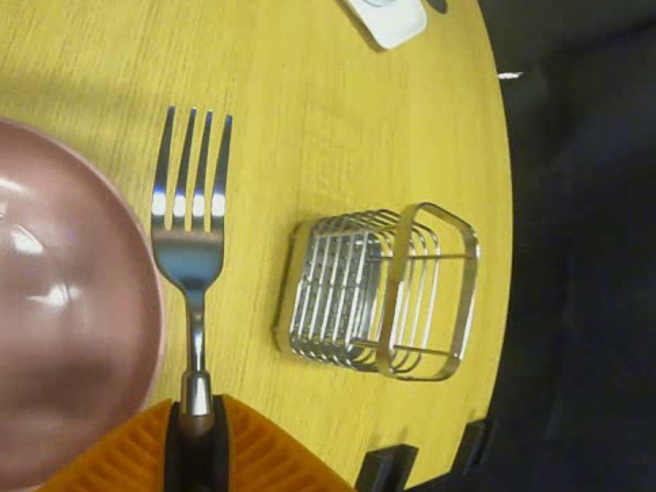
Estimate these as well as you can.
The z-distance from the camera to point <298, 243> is 281 millimeters.
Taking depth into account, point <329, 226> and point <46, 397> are 202 millimeters apart.
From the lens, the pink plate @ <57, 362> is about 177 millimeters away.
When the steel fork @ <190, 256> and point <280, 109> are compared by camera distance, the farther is point <280, 109>.
